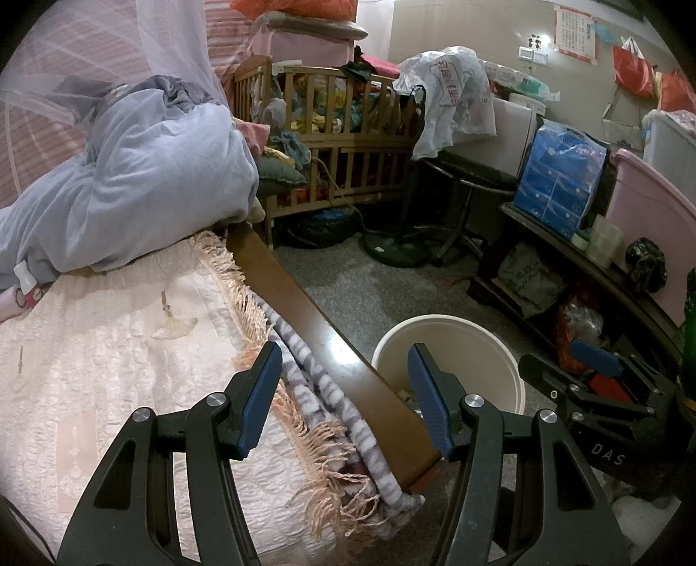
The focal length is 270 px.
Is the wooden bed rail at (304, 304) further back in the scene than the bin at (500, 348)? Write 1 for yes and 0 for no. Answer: 0
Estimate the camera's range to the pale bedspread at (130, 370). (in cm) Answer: 23.6
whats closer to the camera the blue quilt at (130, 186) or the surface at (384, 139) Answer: blue quilt at (130, 186)
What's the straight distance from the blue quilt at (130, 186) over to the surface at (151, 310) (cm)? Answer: 18.6
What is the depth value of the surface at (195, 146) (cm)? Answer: 33.2
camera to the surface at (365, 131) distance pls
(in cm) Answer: 103.7
